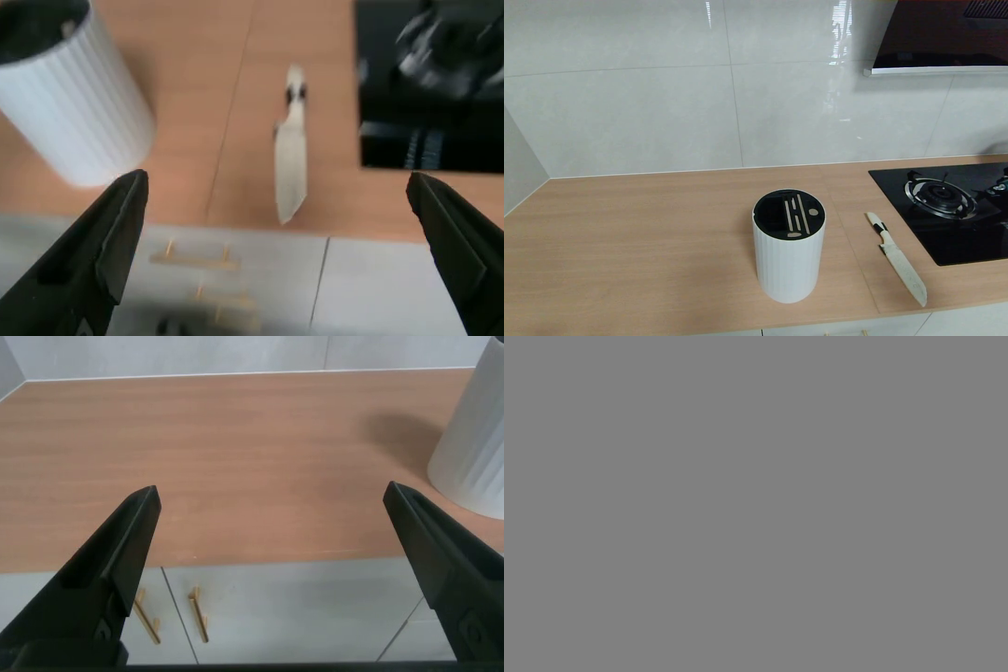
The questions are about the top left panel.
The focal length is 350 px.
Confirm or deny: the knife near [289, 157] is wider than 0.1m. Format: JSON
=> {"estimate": false}
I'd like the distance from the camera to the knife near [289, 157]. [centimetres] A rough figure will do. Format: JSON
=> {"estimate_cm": 46}
